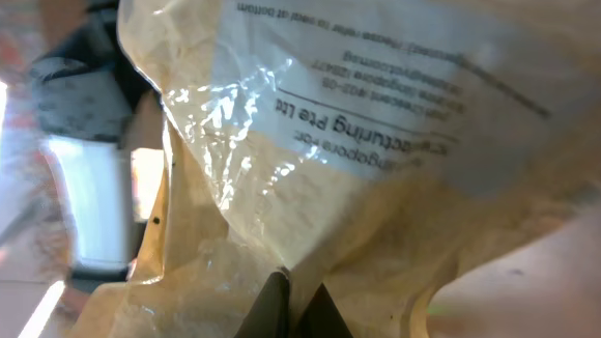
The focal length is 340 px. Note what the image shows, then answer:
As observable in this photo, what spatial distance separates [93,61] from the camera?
0.708 ft

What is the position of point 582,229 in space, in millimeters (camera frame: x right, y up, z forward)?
(239, -51, 286)

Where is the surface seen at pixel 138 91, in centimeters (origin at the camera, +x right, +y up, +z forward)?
(-11.5, 5.5, 23.6)

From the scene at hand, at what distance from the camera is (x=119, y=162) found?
272mm

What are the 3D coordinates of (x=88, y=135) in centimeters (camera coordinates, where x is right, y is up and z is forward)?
(-15.9, 2.5, 24.7)

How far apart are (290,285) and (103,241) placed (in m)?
0.318

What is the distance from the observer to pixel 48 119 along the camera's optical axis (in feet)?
0.771

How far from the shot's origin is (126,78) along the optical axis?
0.226 meters

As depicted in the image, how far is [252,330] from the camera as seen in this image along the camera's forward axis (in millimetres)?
62

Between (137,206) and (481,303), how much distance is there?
0.394 metres

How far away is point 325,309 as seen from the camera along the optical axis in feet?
0.232

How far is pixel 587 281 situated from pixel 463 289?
6.35 inches

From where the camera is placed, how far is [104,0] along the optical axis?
0.650ft

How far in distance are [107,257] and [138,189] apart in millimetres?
98

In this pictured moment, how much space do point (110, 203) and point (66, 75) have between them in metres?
0.127

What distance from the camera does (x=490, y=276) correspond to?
1.257 ft

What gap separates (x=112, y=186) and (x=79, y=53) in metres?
0.117

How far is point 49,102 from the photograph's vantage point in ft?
0.742
